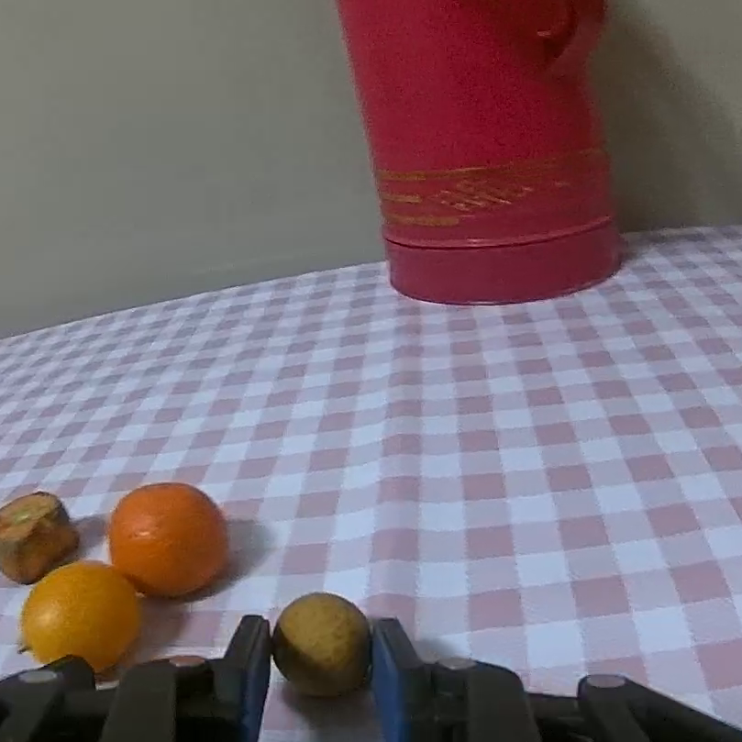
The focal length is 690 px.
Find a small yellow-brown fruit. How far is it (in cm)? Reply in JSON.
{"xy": [320, 641], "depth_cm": 13.9}
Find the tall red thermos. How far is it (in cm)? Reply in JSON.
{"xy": [476, 80], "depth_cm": 30.4}
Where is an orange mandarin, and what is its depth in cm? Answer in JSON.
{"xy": [169, 538], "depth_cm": 19.9}
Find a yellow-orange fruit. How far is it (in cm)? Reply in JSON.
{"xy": [82, 614], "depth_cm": 18.0}
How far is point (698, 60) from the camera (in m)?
0.377
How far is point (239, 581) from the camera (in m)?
0.215
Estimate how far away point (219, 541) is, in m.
0.208
